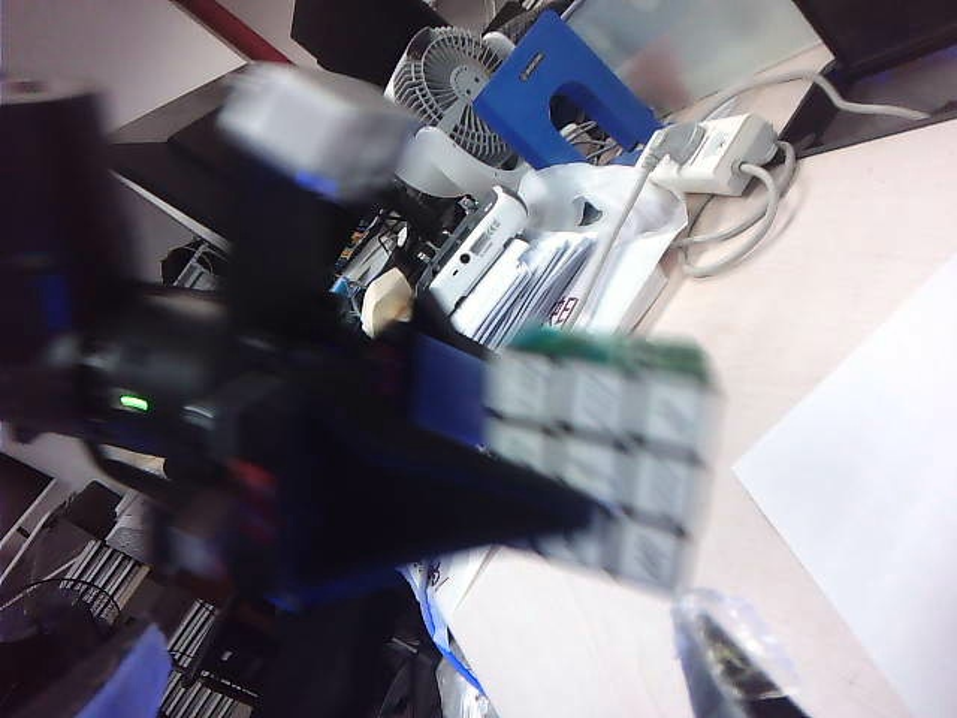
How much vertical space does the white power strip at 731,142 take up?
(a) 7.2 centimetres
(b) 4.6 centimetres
b
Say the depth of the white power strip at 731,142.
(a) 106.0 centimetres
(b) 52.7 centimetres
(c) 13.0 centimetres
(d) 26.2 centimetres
b
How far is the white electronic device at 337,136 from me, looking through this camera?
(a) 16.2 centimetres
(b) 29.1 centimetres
a
